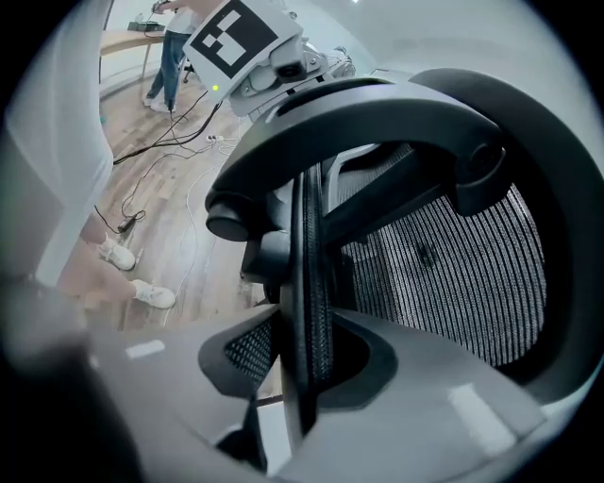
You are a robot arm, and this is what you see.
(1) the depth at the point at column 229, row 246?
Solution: 108.3 cm
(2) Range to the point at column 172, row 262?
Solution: 75.5 cm
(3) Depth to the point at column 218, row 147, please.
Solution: 130.5 cm
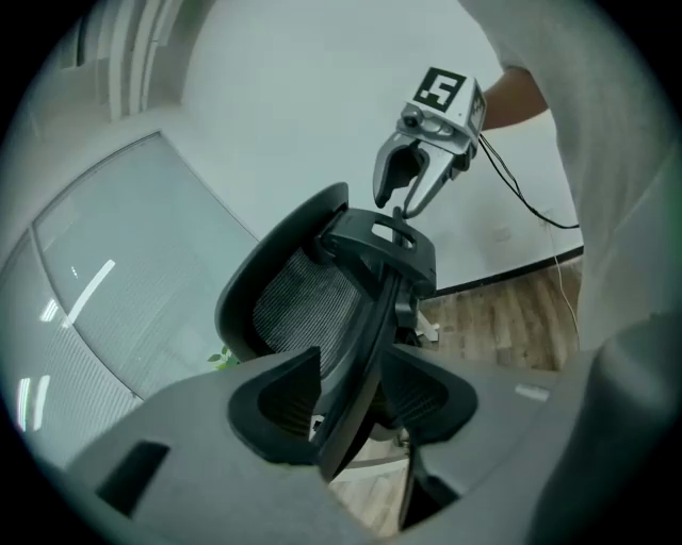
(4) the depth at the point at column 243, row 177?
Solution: 102.3 cm
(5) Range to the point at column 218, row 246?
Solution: 96.3 cm
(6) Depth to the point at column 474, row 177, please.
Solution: 64.6 cm
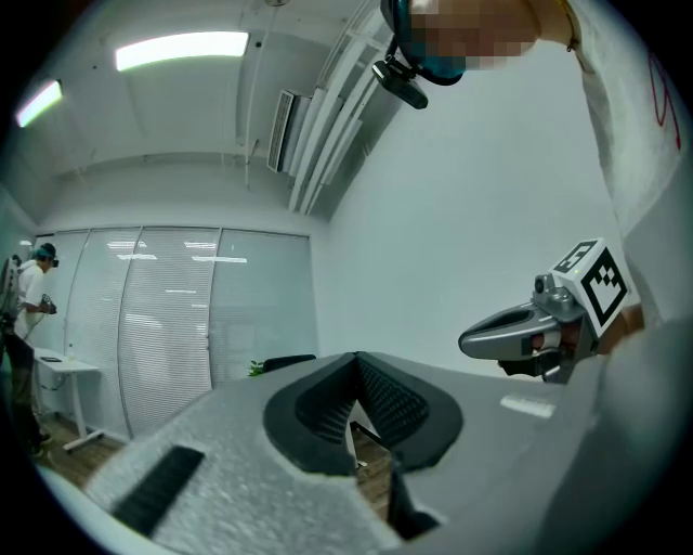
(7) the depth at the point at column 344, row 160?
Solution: 224.1 cm
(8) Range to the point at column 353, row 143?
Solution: 201.7 cm
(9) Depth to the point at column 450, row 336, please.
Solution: 85.2 cm
